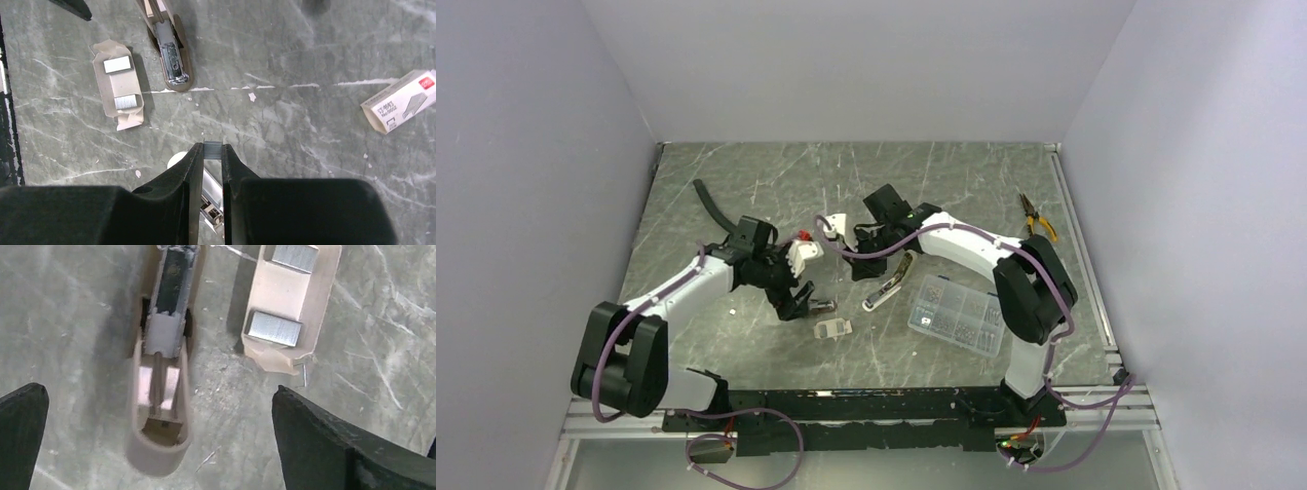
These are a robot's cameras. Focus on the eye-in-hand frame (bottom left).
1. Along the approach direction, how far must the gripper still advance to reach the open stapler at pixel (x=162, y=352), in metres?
The open stapler at pixel (x=162, y=352) is 0.030 metres ahead.
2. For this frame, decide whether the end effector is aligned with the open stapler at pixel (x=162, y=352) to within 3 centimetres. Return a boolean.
True
